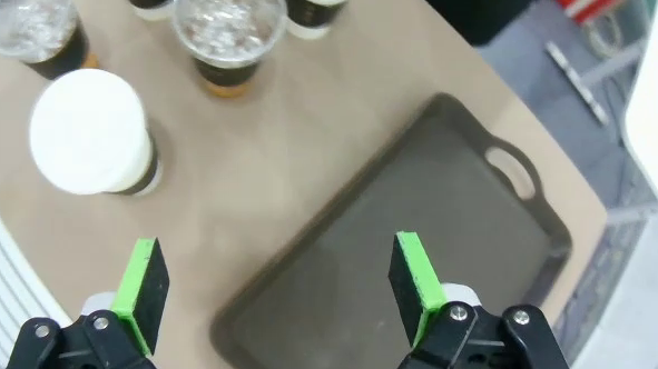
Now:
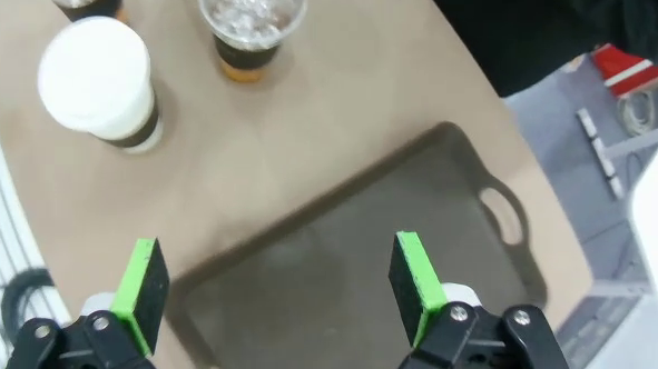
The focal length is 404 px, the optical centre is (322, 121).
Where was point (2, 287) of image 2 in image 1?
hidden
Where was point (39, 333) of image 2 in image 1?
on the gripper
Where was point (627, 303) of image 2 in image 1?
[635, 225]
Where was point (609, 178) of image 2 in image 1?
[590, 105]
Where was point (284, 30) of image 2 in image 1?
[269, 40]
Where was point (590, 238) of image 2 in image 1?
[589, 168]
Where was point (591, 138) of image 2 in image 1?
[564, 69]
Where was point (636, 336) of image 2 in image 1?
[651, 253]
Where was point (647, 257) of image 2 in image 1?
[652, 179]
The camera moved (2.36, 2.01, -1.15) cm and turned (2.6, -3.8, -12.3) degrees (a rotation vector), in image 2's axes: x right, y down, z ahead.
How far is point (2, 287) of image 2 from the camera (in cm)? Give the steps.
Match in image 1: hidden, so can't triangulate
Depth ≈ 43.1 cm
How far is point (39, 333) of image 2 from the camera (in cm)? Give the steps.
Match in image 1: it moves with the camera, so can't triangulate
Depth ≈ 7.5 cm
